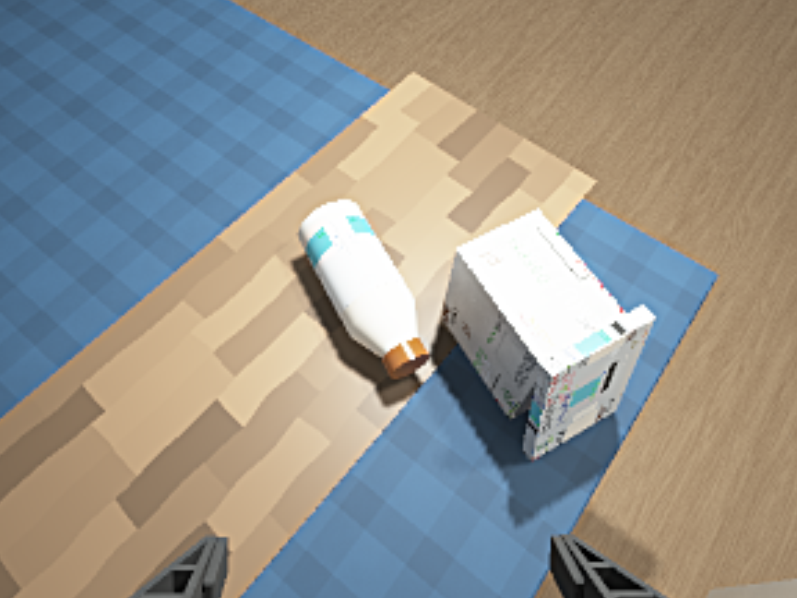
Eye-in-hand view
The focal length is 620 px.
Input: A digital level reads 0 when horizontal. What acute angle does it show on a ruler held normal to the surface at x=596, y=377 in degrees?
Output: 12
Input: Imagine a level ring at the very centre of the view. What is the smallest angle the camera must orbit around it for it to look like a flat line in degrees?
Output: 63
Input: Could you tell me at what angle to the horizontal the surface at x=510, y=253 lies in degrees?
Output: 0
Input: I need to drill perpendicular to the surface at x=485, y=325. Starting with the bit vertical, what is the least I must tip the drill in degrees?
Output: 90
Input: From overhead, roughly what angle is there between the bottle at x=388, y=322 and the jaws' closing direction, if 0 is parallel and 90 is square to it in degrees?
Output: 64
